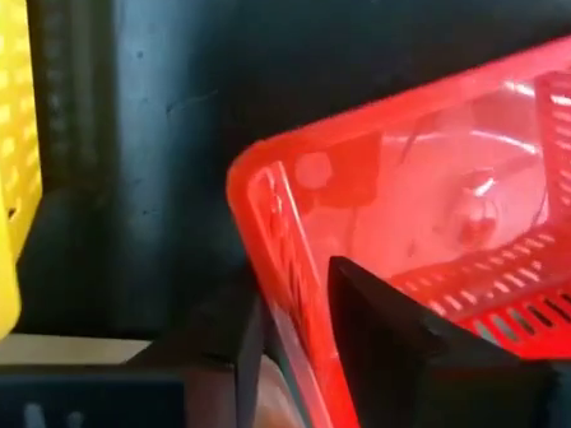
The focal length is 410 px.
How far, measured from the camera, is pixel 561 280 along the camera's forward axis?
15.9 cm

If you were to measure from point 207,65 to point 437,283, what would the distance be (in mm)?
106

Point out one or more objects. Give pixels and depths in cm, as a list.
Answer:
- tilted red basket [460, 237]: 14.7 cm

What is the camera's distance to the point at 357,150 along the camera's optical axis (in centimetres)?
13.0

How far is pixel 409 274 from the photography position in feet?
0.480

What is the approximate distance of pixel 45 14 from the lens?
110mm

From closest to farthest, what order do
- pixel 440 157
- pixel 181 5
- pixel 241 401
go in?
pixel 241 401
pixel 181 5
pixel 440 157

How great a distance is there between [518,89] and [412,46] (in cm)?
3.7

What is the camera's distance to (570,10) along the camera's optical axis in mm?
138

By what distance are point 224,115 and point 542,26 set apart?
0.351ft

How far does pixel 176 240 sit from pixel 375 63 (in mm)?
85

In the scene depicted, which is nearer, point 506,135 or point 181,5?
point 181,5

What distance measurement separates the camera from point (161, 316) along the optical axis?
143mm

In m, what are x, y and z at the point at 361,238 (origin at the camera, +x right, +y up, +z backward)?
(0.025, -0.008, -0.138)

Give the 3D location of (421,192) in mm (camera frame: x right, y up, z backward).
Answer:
(44, 7, -138)

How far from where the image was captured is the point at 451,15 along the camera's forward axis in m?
0.131

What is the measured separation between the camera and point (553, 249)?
155mm

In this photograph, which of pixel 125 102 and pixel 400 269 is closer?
pixel 125 102
